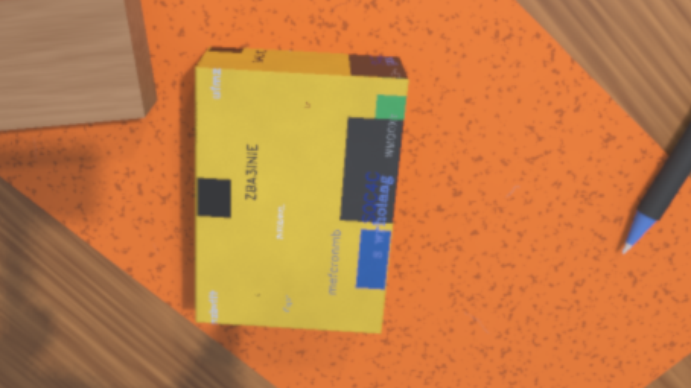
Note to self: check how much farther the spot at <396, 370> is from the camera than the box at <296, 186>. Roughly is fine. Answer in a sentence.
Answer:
The spot at <396, 370> sits deeper in the scene than the box at <296, 186>, by 4 inches.
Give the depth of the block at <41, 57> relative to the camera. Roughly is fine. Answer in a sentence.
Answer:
Measured from the camera, the block at <41, 57> is 13 inches away.
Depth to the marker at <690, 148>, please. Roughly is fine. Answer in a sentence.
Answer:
The estimated depth of the marker at <690, 148> from the camera is 15 inches.
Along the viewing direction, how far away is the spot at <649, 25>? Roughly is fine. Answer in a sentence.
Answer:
Along the camera's viewing axis, the spot at <649, 25> is 15 inches out.
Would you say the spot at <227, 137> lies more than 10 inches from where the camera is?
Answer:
yes
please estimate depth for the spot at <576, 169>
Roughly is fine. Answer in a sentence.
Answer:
The distance between the lens and the spot at <576, 169> is 15 inches.
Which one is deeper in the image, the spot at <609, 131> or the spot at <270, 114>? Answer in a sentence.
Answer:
Between the spot at <270, 114> and the spot at <609, 131>, the more distant from the lens is the spot at <609, 131>.
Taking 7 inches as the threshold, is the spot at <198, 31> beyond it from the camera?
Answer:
yes
